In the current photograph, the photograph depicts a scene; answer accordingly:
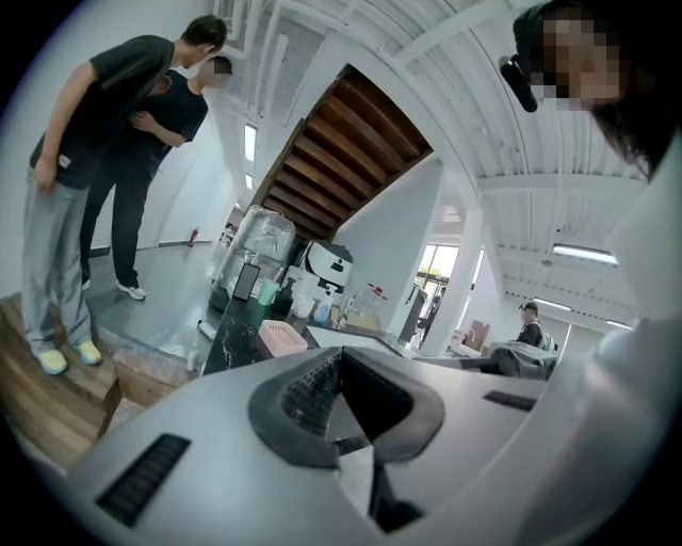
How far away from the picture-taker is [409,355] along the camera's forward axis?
701mm

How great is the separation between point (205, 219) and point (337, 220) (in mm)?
3015

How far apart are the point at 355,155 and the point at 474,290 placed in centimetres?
535.7

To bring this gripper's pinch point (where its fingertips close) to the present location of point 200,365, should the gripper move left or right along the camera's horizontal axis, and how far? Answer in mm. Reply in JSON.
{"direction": "left", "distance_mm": 768}

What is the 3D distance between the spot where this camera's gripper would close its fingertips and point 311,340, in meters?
0.40

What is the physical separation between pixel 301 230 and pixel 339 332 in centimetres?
226.1

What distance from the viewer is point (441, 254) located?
406.2 cm

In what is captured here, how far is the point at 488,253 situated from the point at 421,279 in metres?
1.95

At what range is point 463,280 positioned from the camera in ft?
5.45

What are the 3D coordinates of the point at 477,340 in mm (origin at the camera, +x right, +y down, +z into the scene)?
(4642, 2344, 4203)

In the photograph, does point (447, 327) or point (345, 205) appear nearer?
point (447, 327)

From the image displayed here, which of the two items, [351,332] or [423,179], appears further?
[423,179]

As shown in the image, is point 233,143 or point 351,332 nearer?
point 351,332

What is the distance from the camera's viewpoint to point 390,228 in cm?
170.1

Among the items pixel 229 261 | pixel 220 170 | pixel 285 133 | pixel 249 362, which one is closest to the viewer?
pixel 249 362

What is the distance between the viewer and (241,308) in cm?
45.0

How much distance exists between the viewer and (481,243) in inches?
66.65

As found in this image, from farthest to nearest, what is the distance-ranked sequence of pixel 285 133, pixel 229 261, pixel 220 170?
pixel 220 170 → pixel 285 133 → pixel 229 261

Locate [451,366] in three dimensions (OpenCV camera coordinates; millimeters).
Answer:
(110, 94, 127)

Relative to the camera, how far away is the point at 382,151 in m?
1.53

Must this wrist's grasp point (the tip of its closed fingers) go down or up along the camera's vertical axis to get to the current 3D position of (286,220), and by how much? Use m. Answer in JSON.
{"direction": "up", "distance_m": 0.558}

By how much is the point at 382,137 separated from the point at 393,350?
2025mm

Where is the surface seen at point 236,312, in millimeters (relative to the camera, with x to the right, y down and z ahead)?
(-297, 119, 406)

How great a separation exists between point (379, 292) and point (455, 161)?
1.59 m

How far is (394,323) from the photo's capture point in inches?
54.33

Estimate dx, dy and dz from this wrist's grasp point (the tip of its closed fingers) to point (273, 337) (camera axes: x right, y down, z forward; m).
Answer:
(-0.157, 0.095, 0.220)

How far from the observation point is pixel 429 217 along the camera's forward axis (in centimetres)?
137.4
